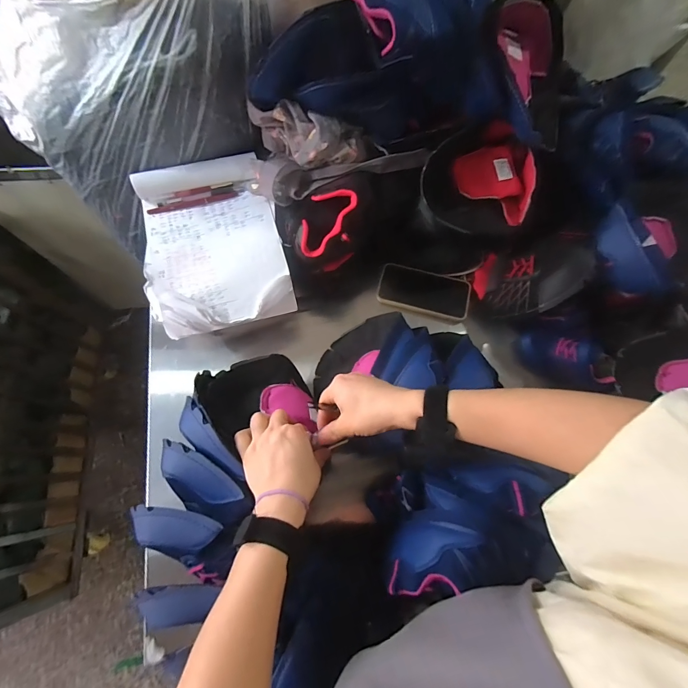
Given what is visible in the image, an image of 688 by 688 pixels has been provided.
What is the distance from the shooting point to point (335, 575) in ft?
1.22

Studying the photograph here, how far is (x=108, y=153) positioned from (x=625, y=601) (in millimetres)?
757

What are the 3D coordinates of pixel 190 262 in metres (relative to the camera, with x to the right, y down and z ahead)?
(-0.233, -0.123, 0.536)

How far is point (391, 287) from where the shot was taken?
25.07 inches

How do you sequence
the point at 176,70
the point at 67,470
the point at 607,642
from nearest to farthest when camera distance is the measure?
the point at 607,642 < the point at 176,70 < the point at 67,470

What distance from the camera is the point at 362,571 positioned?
38.3cm

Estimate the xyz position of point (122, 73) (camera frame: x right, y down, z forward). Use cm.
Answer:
(-28.3, -34.5, 45.3)

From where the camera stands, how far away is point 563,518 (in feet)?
0.86

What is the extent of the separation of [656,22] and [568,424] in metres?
0.89

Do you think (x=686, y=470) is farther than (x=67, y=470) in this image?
No

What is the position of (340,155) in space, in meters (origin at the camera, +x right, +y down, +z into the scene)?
(-0.005, -0.281, 0.526)

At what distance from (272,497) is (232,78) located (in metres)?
0.54

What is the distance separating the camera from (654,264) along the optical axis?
48.7 cm

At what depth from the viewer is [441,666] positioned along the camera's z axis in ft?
0.72

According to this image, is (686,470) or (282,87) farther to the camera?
(282,87)

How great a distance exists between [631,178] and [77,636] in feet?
5.86

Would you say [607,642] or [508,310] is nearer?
[607,642]

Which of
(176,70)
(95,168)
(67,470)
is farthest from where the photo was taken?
(67,470)

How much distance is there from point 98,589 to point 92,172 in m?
1.27

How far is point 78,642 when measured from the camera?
3.542 ft

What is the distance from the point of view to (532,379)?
58.7cm

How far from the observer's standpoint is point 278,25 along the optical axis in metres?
0.49

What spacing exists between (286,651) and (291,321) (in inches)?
19.19
